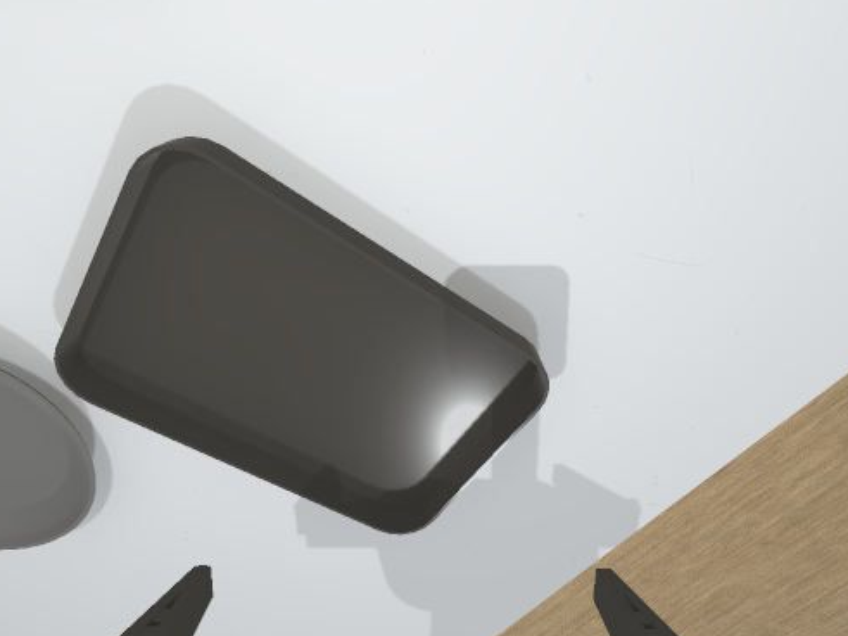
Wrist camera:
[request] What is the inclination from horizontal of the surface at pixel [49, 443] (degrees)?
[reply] 0 degrees.
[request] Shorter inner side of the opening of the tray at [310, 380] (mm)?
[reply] 131 mm.
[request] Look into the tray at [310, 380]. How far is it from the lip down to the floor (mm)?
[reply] 18 mm.
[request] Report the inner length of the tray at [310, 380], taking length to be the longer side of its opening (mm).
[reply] 199 mm.
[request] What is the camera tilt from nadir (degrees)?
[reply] 26 degrees.
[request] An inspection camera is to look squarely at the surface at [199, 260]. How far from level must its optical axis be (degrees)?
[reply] 90 degrees.
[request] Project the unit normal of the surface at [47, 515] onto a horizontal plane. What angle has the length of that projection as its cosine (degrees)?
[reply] 58 degrees.
